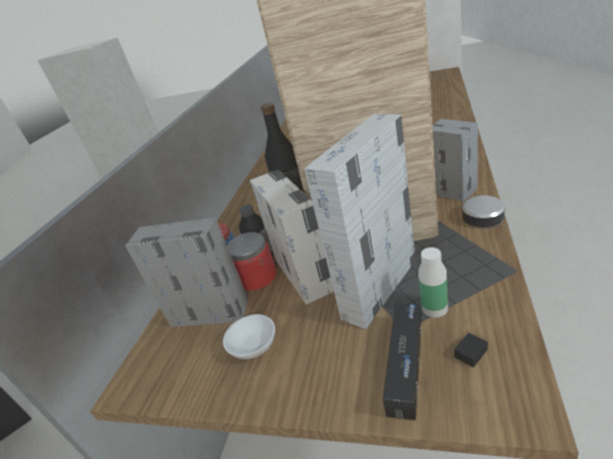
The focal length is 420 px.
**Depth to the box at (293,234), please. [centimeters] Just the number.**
72.7

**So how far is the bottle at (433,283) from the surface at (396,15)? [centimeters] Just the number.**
43.0

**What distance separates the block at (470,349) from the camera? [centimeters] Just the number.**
62.7

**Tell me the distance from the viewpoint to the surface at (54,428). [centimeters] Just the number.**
148.6

